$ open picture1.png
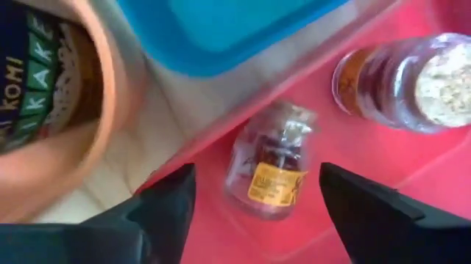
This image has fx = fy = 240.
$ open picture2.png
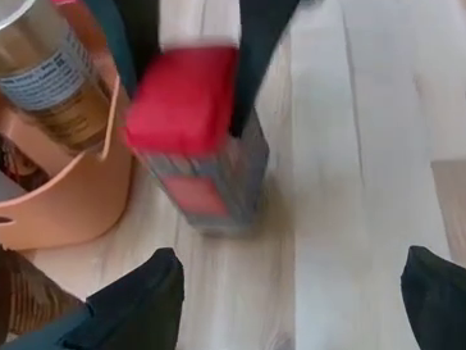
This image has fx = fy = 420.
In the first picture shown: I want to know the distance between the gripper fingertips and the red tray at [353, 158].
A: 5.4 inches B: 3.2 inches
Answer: B
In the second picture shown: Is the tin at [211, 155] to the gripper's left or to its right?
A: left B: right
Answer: A
